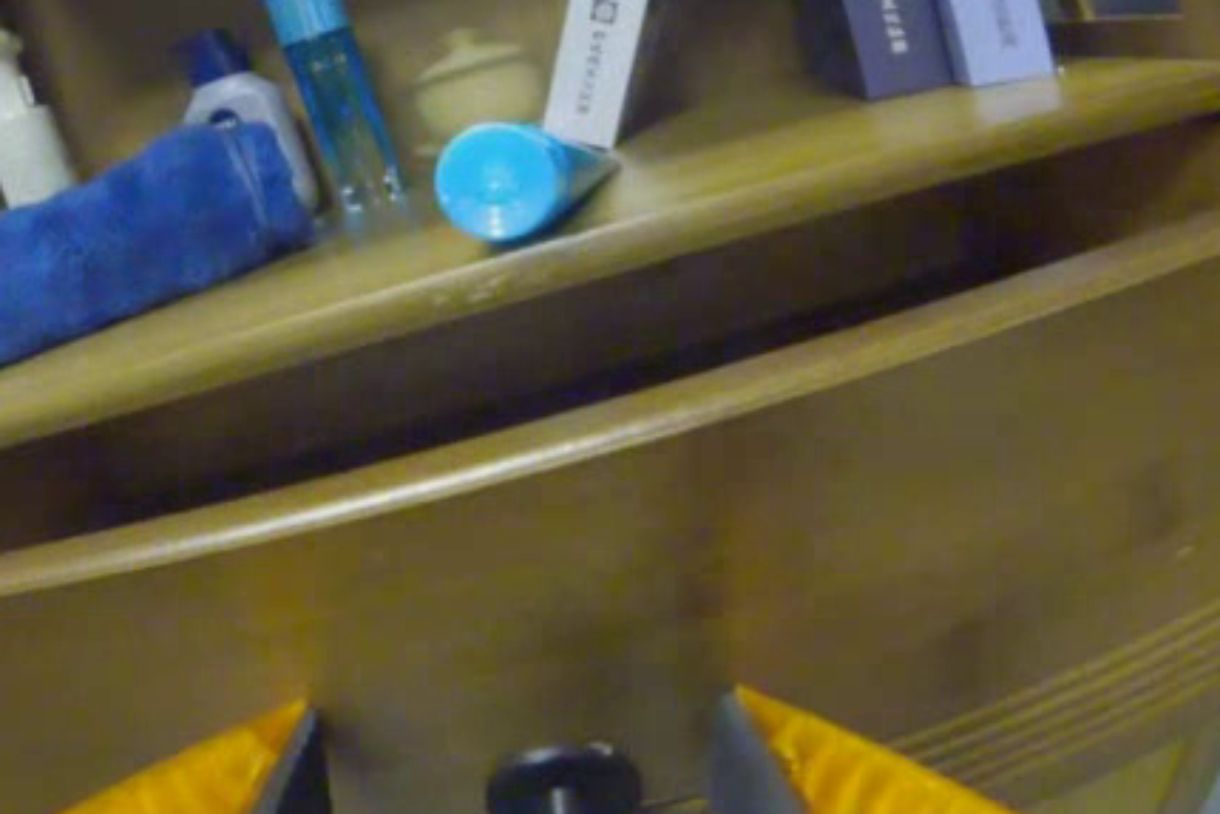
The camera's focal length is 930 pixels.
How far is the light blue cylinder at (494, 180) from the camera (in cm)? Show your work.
Physical span ~ 4.0 cm
Endpoints: (435, 159), (580, 211)
Apparent span = sqrt((580 - 435)**2 + (211 - 159)**2) = 154 px
Depth = focal length * physical span / apparent span = 930 * 4.0 / 154 = 24.2 cm
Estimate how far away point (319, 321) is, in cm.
23.9
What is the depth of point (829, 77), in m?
0.432
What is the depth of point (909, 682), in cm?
14.7
